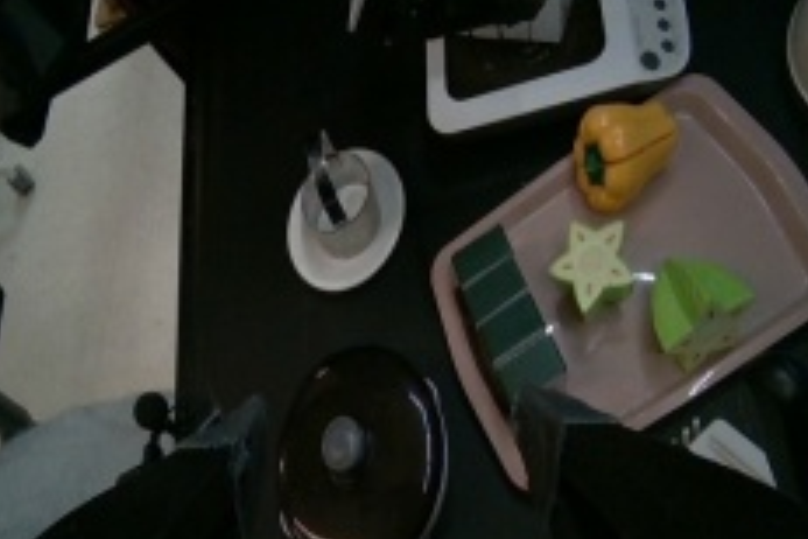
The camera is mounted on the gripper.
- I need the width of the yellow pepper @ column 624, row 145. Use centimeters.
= 6.0
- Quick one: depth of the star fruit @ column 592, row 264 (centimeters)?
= 34.5
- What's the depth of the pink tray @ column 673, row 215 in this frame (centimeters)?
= 36.5
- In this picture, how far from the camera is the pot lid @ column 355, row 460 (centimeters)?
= 32.7
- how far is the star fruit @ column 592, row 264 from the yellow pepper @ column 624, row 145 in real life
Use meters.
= 0.068
